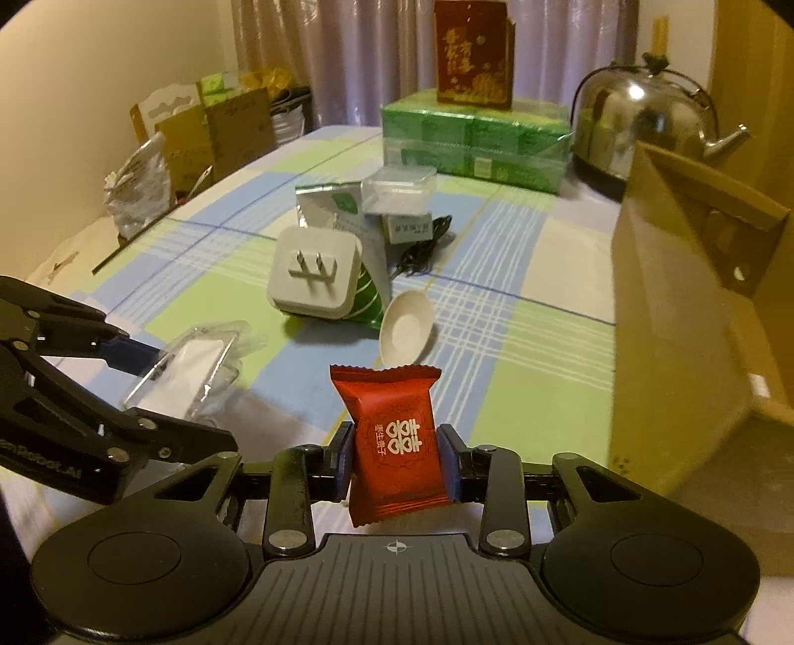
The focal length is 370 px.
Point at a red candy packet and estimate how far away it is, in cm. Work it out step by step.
Position in the image: (398, 478)
Edges: (385, 370), (405, 512)
Apparent size = sqrt((405 - 385)^2 + (512 - 370)^2) = 143 px
Real size ≈ 5.5 cm
Depth = focal length * real size / apparent size = 370 * 5.5 / 143 = 14.2 cm
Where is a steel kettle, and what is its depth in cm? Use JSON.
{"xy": [629, 103], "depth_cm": 36.6}
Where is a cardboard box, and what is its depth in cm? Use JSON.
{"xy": [519, 146], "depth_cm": 41.7}
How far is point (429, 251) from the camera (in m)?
0.342
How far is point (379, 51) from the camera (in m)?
1.158
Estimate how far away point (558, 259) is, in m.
0.342
